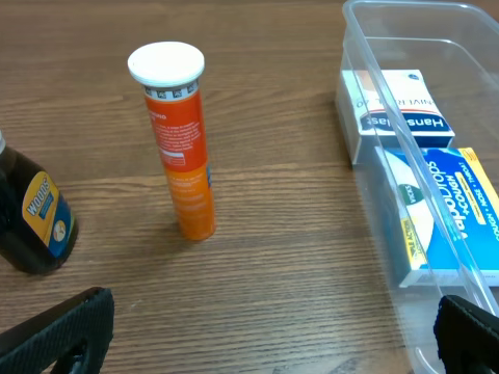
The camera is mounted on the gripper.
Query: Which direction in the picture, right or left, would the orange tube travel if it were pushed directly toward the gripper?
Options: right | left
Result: right
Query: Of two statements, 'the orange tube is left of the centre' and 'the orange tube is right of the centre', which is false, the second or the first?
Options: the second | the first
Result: the second
